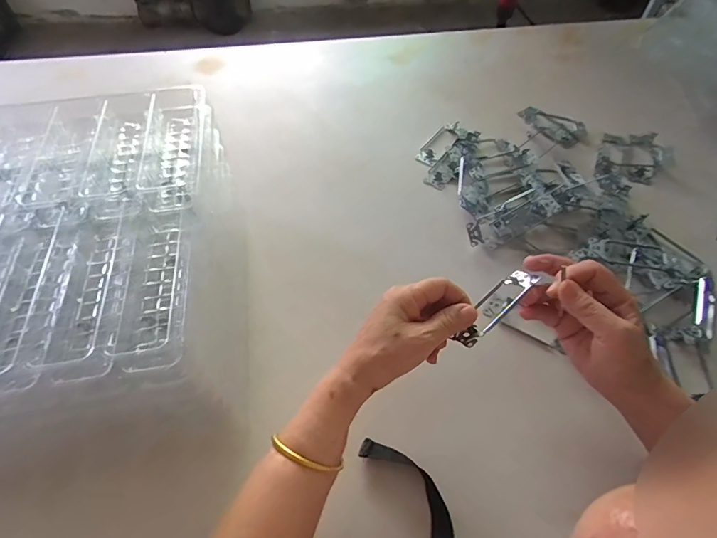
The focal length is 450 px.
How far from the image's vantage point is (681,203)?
63.0 centimetres

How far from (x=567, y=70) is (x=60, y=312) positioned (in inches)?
39.58

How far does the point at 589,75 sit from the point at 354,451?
0.87 m

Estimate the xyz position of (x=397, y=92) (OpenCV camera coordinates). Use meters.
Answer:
(0.069, -0.306, 0.774)

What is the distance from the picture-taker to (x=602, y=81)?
88.5 cm

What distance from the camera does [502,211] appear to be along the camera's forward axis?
614mm

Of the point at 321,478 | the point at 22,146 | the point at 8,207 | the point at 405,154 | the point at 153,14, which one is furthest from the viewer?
the point at 153,14

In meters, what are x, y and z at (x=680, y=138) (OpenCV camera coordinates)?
(0.624, -0.253, 0.864)

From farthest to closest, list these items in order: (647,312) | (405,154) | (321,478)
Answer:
(405,154) > (647,312) > (321,478)

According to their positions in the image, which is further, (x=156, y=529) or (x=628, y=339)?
(x=156, y=529)

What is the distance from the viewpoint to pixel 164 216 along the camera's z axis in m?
0.43

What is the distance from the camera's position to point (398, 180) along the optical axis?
2.290 feet

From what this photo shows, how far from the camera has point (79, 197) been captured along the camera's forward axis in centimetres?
44.0

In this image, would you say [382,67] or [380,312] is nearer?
[380,312]

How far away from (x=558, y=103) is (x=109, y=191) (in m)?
0.97

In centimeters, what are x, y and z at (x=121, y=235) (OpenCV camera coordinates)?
(-21.8, -3.1, 41.0)

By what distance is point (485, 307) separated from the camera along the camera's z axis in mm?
558

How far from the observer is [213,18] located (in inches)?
83.52

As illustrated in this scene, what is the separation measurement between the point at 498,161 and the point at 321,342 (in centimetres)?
38.9

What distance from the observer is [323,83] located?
0.83m

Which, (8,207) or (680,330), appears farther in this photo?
(680,330)

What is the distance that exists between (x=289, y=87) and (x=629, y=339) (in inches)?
27.57

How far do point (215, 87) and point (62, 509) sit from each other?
69.4 cm
